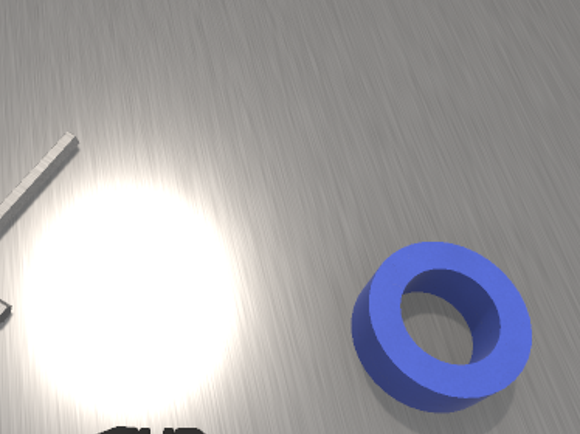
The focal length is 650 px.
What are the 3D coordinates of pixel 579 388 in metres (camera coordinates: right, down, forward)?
(0.095, 0.057, 0.227)

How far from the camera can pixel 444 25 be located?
1.000 ft

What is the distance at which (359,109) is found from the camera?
0.27 m

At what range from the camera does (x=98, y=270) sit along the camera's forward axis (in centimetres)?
21.1

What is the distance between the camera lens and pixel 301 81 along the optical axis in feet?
0.89

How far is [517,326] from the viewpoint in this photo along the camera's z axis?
21.1 cm

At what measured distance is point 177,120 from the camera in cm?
24.9

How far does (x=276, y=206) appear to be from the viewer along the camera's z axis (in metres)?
0.24

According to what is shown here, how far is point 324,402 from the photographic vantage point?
0.673 ft

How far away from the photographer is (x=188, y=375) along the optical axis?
0.656 ft

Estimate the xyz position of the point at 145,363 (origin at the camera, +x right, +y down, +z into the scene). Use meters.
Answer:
(-0.046, 0.046, 0.199)
